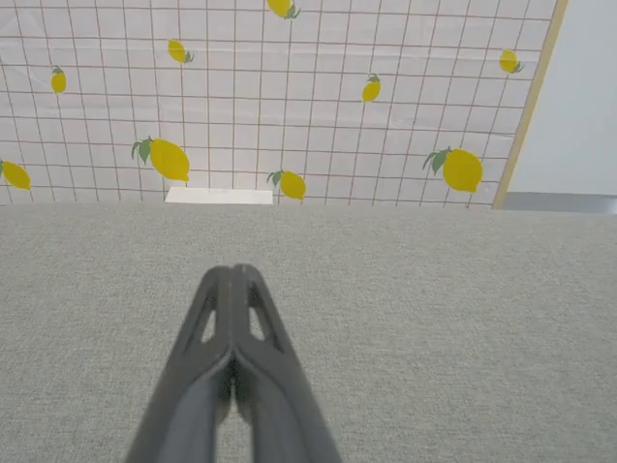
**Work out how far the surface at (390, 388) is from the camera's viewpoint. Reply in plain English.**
The z-distance from the camera to the surface at (390, 388) is 0.272 m.

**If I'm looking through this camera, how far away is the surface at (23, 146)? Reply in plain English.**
Looking through the camera, the surface at (23, 146) is about 0.884 m away.

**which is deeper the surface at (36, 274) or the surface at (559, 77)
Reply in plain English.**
Between the surface at (36, 274) and the surface at (559, 77), the more distant from the lens is the surface at (559, 77).

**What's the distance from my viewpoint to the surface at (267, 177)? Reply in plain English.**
The surface at (267, 177) appears at a camera distance of 0.977 m.

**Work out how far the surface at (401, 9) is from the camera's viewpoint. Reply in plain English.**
The scene depth at the surface at (401, 9) is 0.846 m.

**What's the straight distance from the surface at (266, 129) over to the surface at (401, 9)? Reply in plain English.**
Taking depth into account, the surface at (266, 129) and the surface at (401, 9) are 0.303 m apart.

